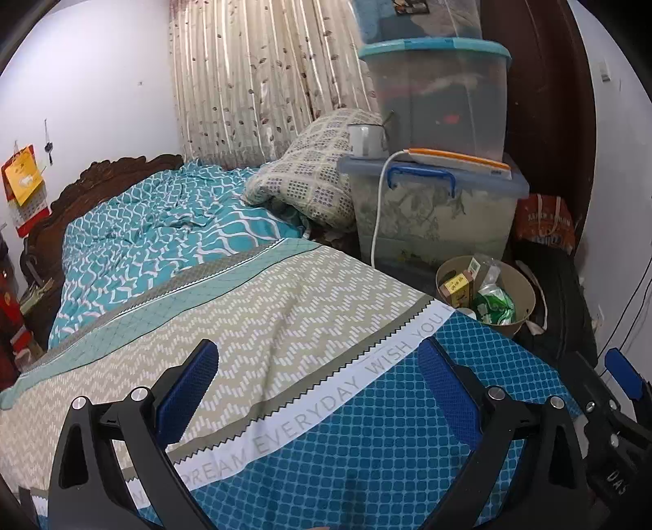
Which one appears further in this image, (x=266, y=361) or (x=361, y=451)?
(x=266, y=361)

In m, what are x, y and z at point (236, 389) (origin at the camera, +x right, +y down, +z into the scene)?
(-0.107, 0.149, 0.284)

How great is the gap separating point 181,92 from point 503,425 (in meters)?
2.671

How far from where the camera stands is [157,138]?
171.2 cm

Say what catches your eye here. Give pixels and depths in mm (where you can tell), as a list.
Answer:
- white cable (379, 205)
- flat bedspread (285, 310): 403 mm

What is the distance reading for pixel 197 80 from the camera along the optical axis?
1.437 m

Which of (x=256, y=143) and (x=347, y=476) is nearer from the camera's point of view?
(x=347, y=476)

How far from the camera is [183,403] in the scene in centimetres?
7.3

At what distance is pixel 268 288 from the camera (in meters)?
0.465

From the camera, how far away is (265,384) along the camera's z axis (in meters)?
0.287

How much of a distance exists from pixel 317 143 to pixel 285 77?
81.3cm

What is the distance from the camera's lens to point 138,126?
1501mm

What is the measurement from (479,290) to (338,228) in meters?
0.431

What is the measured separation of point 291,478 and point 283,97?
1607 mm

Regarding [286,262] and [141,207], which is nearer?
[286,262]

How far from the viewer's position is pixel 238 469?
19.0cm

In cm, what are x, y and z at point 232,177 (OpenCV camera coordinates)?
(-58.3, -64.1, 151.5)

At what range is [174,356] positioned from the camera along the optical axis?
0.339 metres
